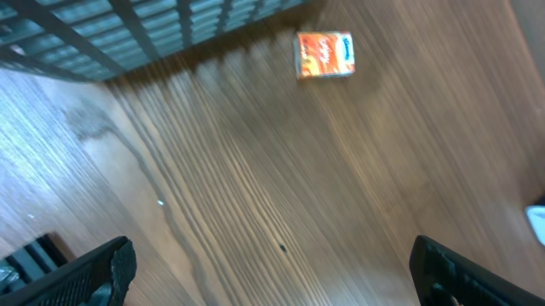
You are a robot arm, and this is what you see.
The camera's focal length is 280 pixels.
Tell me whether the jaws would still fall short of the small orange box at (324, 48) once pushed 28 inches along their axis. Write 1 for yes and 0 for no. 0
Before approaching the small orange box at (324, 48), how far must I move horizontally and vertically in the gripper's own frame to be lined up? 2.6 inches right, 1.6 inches up
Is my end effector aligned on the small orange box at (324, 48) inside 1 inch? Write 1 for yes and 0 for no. 0
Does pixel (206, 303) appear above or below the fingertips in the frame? below
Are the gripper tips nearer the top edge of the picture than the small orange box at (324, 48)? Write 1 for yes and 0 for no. 0
